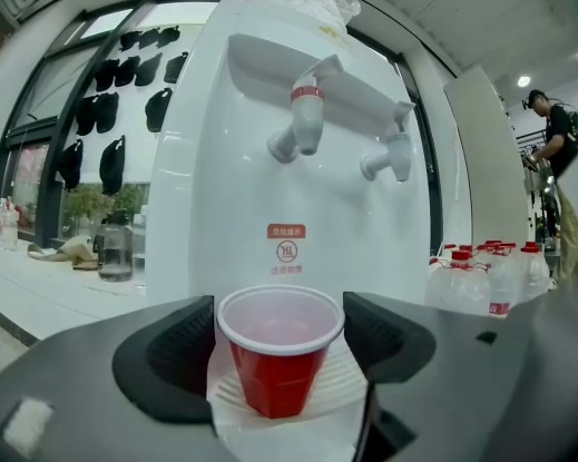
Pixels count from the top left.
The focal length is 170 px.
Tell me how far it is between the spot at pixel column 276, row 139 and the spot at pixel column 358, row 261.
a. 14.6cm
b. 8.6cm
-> a
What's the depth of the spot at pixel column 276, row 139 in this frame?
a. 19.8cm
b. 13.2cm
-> b
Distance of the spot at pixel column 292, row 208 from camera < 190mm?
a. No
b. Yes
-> b
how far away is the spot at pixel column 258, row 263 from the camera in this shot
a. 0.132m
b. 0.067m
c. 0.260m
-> a
